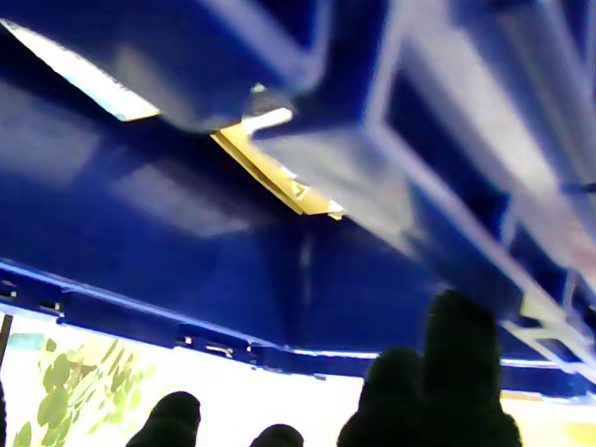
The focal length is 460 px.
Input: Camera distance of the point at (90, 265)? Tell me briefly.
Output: Along the camera's viewing axis, the point at (90, 265) is 8.0 inches out.
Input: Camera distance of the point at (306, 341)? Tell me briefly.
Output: Along the camera's viewing axis, the point at (306, 341) is 12.2 inches out.
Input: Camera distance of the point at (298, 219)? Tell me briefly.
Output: Along the camera's viewing axis, the point at (298, 219) is 13.3 inches out.
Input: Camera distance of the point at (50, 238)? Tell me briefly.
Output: Along the camera's viewing axis, the point at (50, 238) is 7.4 inches out.
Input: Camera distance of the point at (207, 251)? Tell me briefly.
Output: Along the camera's viewing axis, the point at (207, 251) is 10.4 inches out.
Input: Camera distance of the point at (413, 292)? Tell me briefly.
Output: Along the camera's viewing axis, the point at (413, 292) is 11.2 inches out.
